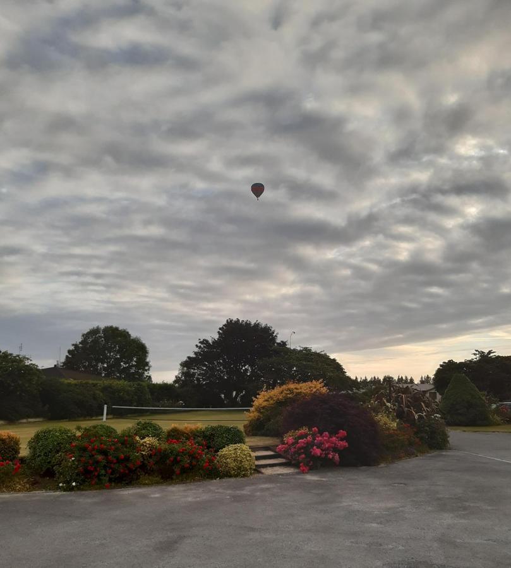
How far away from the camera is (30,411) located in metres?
32.6

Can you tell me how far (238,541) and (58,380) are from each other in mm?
31061

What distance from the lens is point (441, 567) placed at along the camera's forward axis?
21.8 ft

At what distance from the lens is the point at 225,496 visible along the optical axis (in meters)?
11.4

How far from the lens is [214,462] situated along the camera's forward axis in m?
14.1

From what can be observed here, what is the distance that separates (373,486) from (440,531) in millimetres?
4077

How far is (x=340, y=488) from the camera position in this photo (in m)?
12.3

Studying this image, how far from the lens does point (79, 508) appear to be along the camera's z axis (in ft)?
33.6

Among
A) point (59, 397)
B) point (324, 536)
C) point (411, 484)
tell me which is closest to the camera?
point (324, 536)

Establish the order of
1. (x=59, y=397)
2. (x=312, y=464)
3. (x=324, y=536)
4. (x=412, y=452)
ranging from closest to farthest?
(x=324, y=536)
(x=312, y=464)
(x=412, y=452)
(x=59, y=397)

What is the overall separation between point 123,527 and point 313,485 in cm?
554

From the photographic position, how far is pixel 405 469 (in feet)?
48.6

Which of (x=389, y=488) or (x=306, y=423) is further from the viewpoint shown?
(x=306, y=423)

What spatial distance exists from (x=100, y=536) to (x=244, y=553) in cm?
261

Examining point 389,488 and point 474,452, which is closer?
point 389,488

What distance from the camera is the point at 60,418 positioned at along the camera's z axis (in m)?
33.7

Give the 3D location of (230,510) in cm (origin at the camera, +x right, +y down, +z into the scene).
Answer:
(-50, 456, 1002)

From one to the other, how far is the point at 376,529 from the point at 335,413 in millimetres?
8227

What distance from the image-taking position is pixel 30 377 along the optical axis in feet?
109

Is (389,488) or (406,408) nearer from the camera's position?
(389,488)

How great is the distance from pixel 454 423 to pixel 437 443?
46.3ft

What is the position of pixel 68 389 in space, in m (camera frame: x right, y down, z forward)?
(-13.07, 7.40, 34.75)

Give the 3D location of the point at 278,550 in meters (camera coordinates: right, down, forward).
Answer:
(0.34, 3.98, 7.43)
